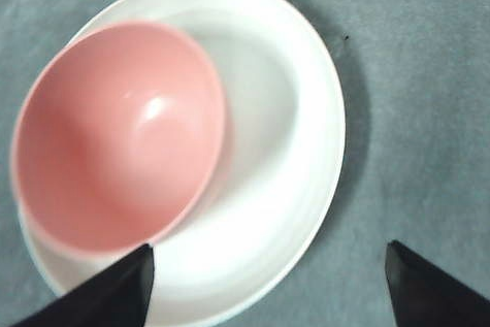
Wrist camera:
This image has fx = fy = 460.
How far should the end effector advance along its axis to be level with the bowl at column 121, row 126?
It's 17.3 cm.
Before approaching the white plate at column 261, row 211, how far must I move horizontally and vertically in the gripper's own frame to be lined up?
It's 0.4 cm left and 5.5 cm down.
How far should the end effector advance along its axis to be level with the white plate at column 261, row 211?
It's 12.2 cm.
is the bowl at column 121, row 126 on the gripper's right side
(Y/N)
N
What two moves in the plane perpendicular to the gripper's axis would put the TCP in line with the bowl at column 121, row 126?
You'd move 9.3 cm left and 2.2 cm down.
